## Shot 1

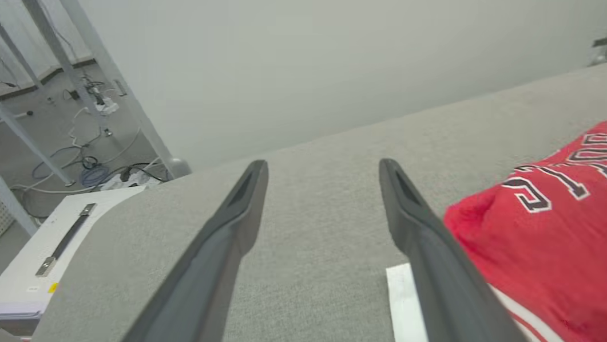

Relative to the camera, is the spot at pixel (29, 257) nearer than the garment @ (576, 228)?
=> no
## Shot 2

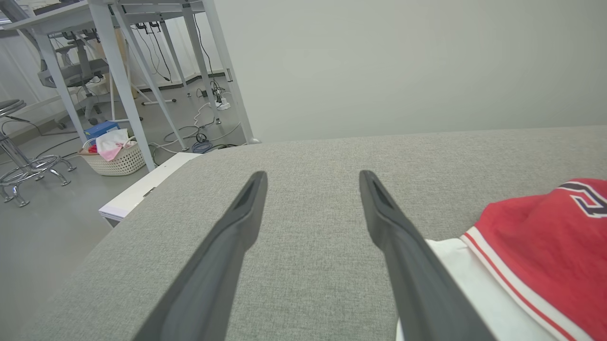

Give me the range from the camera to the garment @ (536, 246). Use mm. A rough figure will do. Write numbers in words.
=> one hundred sixty-three millimetres
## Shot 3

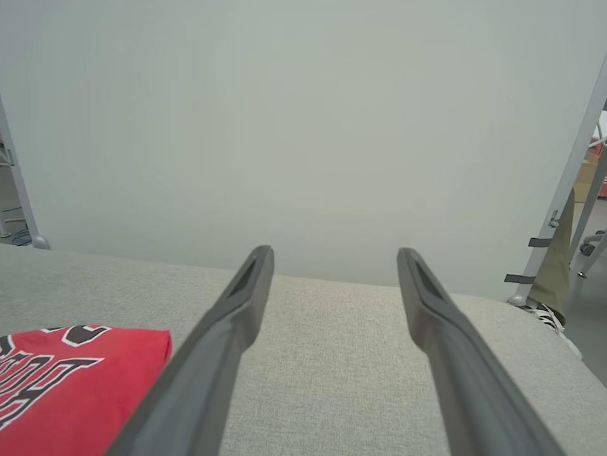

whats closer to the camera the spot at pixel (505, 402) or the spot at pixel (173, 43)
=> the spot at pixel (505, 402)
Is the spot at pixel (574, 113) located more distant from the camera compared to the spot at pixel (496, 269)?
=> no
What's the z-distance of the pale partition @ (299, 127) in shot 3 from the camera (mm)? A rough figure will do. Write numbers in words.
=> six hundred four millimetres
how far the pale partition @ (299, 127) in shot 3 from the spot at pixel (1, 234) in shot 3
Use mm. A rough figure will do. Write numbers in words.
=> one thousand four hundred sixty-eight millimetres
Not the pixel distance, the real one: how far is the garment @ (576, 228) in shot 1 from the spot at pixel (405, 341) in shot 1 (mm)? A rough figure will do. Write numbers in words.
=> one hundred sixty-five millimetres
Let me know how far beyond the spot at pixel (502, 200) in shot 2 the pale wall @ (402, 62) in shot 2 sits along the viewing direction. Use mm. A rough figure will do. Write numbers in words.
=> three hundred seven millimetres
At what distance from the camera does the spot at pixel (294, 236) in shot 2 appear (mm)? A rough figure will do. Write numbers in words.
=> two hundred thirty-two millimetres
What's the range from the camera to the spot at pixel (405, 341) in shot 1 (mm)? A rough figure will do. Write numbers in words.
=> two hundred seventeen millimetres
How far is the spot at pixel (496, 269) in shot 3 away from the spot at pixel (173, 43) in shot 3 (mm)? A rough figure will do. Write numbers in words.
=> eight hundred six millimetres
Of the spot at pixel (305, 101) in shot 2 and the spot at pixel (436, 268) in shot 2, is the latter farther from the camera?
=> no
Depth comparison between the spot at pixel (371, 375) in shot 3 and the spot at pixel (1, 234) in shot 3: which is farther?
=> the spot at pixel (1, 234) in shot 3
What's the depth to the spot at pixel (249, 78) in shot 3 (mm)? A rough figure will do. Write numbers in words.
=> five hundred eighty-three millimetres
